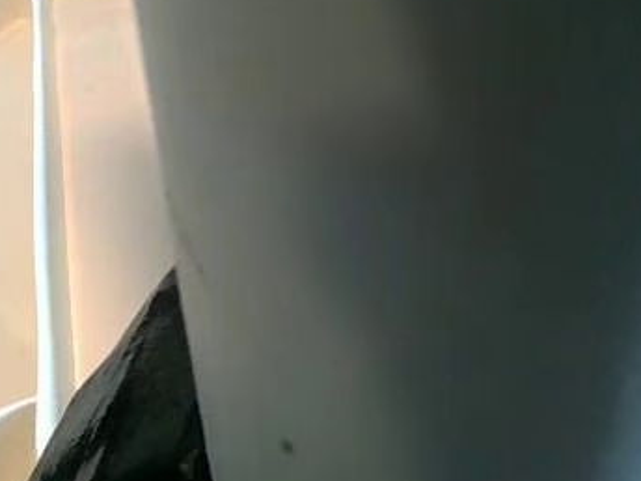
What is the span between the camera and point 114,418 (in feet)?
0.22

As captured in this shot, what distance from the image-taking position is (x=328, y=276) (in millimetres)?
55

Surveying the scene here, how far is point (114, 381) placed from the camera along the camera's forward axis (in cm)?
6.9

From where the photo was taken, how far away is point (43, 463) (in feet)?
0.23

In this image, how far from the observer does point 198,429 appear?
65 millimetres

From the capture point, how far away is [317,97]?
4.9 cm

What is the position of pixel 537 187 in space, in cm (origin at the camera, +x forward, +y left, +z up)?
(4.9, -1.4, 0.4)

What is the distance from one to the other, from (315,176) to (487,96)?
0.01m

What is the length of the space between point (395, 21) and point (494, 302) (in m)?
0.02

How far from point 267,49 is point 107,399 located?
3.6 centimetres

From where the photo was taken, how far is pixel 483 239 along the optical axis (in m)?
0.05

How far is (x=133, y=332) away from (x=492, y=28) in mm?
47

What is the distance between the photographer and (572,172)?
0.158ft

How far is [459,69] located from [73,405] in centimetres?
4.7

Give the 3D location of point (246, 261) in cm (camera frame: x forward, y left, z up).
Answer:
(5.8, 0.6, -0.2)

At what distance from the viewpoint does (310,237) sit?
5.5 cm

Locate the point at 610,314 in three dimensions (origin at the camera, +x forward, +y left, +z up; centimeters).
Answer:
(5.2, -2.0, -0.5)
